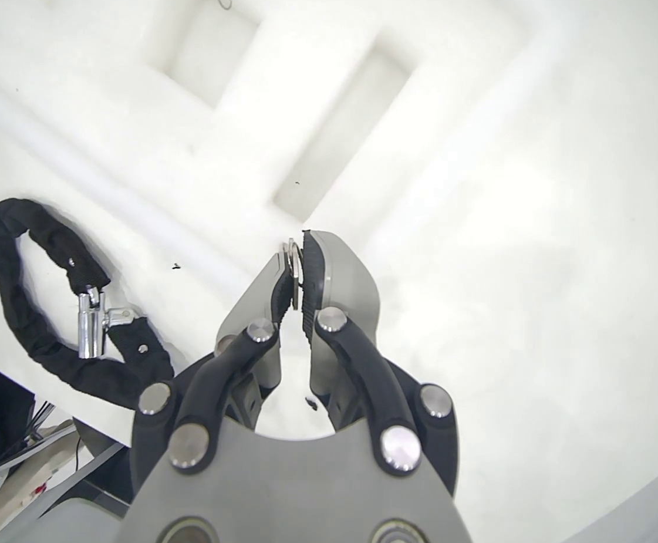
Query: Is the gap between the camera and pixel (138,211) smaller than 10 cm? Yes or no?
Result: No.
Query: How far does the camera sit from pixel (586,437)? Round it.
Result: Around 24 cm.
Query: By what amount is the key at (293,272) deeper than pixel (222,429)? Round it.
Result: Around 5 cm.
